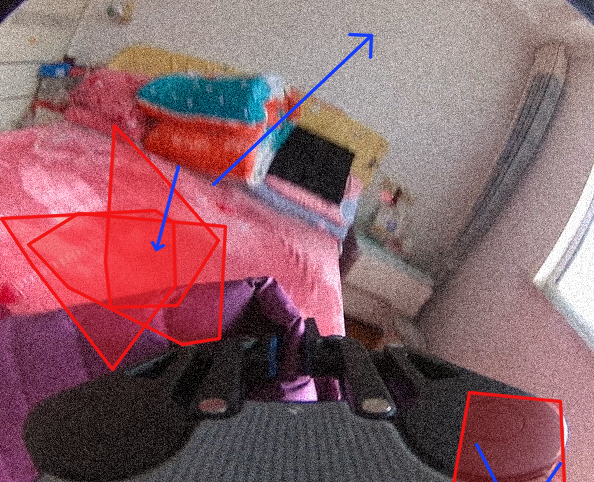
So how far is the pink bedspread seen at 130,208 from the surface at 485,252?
64.8 inches
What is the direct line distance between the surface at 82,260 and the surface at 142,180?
18.9 inches
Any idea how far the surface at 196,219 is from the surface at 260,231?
9.1 inches
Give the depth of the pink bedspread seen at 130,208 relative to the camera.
25.2 inches
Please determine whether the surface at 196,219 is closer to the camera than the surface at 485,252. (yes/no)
Yes
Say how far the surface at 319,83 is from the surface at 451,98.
31.0 inches
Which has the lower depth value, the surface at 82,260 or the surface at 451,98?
The surface at 82,260
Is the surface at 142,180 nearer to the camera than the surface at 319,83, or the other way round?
The surface at 142,180
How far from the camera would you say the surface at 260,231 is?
36.6 inches
